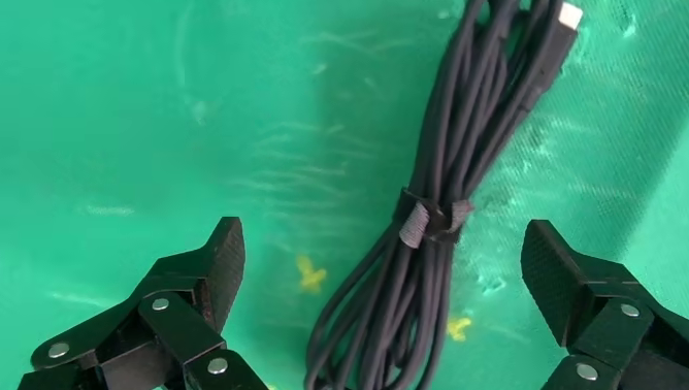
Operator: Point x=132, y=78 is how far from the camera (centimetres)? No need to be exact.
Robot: 17 cm
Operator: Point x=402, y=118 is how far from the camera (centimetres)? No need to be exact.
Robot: 17 cm
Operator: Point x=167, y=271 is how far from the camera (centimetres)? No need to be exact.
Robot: 12 cm
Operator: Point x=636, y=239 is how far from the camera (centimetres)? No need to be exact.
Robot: 17 cm
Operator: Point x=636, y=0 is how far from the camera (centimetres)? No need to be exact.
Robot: 15 cm
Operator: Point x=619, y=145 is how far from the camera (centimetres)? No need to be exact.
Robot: 16 cm
